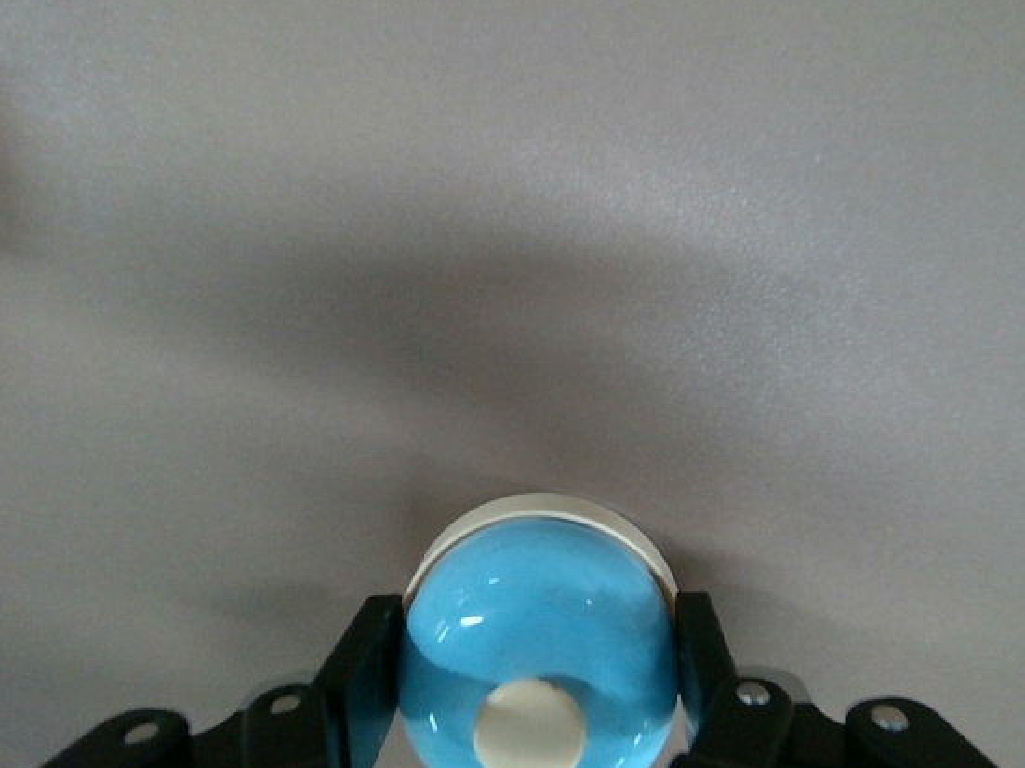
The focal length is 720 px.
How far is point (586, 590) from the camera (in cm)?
13.5
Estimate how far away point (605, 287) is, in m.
0.156
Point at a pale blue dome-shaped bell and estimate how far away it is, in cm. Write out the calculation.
Location: (536, 666)
Opposite edges: (402, 650), (674, 650)
Apparent size = 674 - 402 = 272 px
Real size ≈ 5.3 cm
Distance from the camera = focal length × real size / apparent size = 720 × 5.3 / 272 = 14.0 cm
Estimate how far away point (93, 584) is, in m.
0.163
